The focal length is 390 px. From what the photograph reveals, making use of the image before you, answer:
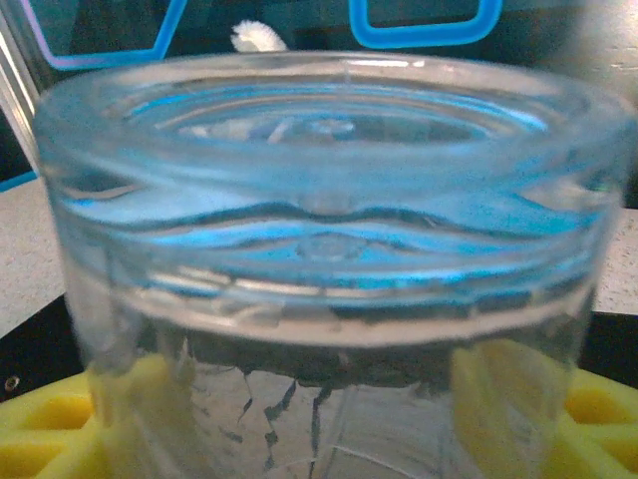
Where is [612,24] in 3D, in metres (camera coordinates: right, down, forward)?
(0.223, -0.167, 0.296)

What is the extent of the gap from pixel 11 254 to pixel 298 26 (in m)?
0.363

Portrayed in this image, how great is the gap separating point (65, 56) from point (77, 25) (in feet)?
0.189

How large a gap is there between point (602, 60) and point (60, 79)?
0.668m

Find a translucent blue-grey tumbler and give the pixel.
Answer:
(319, 249)

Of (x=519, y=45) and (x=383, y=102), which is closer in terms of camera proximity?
(x=519, y=45)

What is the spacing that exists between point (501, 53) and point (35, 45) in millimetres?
622

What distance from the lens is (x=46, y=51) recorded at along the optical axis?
0.554m

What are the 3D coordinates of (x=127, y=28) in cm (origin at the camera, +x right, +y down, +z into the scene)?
(-24.0, -26.7, 48.0)

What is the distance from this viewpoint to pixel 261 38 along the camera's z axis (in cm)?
33.7

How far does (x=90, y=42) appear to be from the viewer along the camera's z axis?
0.514 metres

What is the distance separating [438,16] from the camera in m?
0.339

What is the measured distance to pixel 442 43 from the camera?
0.347 m

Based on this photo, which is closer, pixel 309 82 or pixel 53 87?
pixel 309 82

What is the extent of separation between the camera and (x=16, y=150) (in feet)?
2.019

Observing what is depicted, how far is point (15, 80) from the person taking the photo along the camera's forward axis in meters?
0.581

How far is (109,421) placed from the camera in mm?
65

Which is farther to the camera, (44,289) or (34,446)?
(44,289)
